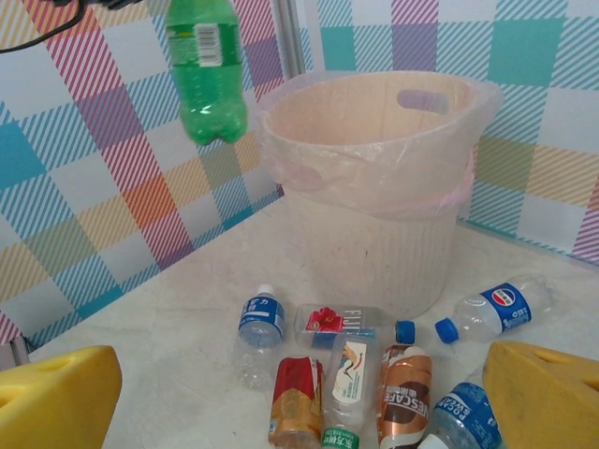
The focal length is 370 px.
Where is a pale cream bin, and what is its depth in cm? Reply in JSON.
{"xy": [367, 152], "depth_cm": 35.5}
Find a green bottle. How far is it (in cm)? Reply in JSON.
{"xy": [202, 27], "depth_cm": 28.2}
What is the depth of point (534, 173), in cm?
58.9
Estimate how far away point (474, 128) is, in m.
0.383
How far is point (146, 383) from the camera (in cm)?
53.0
